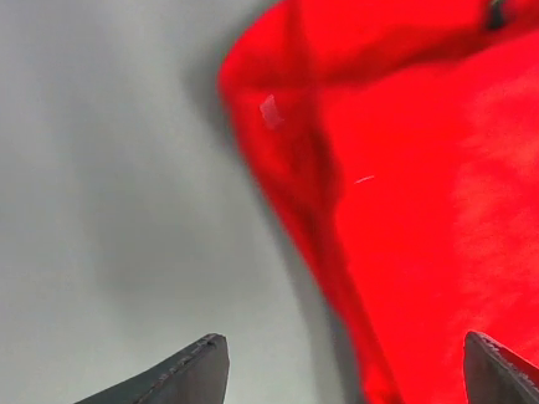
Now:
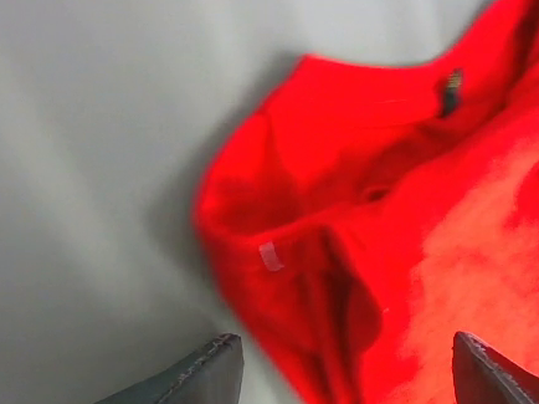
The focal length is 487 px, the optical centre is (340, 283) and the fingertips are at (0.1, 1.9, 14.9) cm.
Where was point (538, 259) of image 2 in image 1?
out of view
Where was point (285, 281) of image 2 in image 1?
[283, 141]
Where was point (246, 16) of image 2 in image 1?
out of view
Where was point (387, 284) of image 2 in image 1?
[367, 163]
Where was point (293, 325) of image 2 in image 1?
[293, 179]
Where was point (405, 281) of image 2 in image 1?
[393, 164]
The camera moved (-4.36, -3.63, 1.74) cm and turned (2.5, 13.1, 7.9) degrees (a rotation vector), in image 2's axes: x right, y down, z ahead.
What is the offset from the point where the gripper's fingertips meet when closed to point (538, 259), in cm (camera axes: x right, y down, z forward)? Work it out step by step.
Match in image 1: out of view, so can't triangulate
Depth by eye ≈ 24.0 cm
Right of the camera = (x − centre x) × depth ÷ focal length = (538 − 340) × 24.0 ÷ 487 = 9.8 cm
Down from the camera = (y − centre y) × depth ÷ focal length = (259 − 283) × 24.0 ÷ 487 = -1.2 cm
Offset = (right, down, depth) − fingertips = (9.8, -1.2, 24.0) − (0.1, 1.9, 14.9) = (9.7, -3.1, 9.1) cm
Is that point where the fingertips would close? no
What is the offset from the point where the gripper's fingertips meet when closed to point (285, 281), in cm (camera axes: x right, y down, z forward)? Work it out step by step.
Match in image 1: (283, 141)
Lens distortion: small
With the camera's turn undone = (283, 141) rotated by (-2.5, -13.1, -7.9) degrees = (148, 174)
Disparity in x = 148 − 285 = -137 px
Pixels from centre = 148 − 340 = -192 px
Depth = (focal length × move right − pixels from centre × move ahead) ÷ disparity = (487 × (-4.36) − (-192) × 1.74) ÷ (-137) = (-2123.32 − (-334.08)) ÷ (-137) = -1789.24 ÷ (-137) = 13.1 cm
Right of the camera = (x − centre x) × depth ÷ focal length = (285 − 340) × 13.1 ÷ 487 = -1.5 cm
Down from the camera = (y − centre y) × depth ÷ focal length = (281 − 283) × 13.1 ÷ 487 = -0.1 cm
Offset = (right, down, depth) − fingertips = (-1.5, -0.1, 13.1) − (0.1, 1.9, 14.9) = (-1.6, -2.0, -1.8) cm
Is that point where the fingertips would close? no
